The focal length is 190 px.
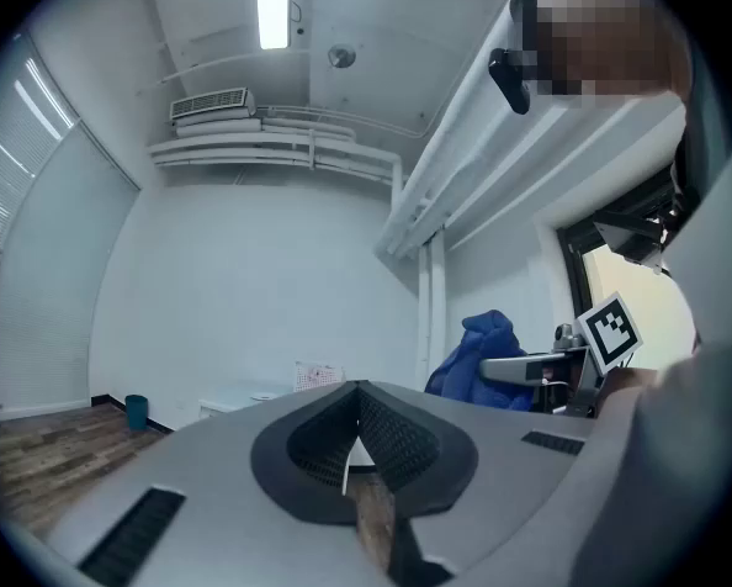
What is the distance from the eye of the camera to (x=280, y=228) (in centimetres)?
160.2

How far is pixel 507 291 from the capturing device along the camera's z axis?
91.9 cm

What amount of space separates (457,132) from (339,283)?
132.9 cm

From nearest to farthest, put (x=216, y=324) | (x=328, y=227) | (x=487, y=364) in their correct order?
(x=487, y=364)
(x=216, y=324)
(x=328, y=227)

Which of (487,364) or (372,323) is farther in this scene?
(372,323)

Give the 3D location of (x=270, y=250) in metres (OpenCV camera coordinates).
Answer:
(-0.862, -0.385, 1.536)

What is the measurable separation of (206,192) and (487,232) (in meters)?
2.704

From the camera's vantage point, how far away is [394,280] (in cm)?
173.4

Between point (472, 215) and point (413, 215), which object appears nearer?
point (472, 215)

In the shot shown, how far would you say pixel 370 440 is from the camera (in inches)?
3.50

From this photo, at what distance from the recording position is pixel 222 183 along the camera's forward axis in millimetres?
1569

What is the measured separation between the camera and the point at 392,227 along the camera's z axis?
1.343m

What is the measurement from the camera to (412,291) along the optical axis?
1749mm

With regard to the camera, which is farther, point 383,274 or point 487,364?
point 383,274

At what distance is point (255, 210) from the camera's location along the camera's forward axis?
158.7 cm

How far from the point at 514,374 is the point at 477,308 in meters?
1.122

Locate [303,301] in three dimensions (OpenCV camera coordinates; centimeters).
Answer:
(-52.1, 6.9, 150.7)

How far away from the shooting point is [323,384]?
3.850ft

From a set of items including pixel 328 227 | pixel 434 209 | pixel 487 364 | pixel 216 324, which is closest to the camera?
pixel 487 364

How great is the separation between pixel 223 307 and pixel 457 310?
74.80 inches

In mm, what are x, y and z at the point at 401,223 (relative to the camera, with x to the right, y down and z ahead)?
(256, -500, 1281)

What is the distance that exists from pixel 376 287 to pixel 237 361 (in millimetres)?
1353

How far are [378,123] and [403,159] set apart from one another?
569 mm
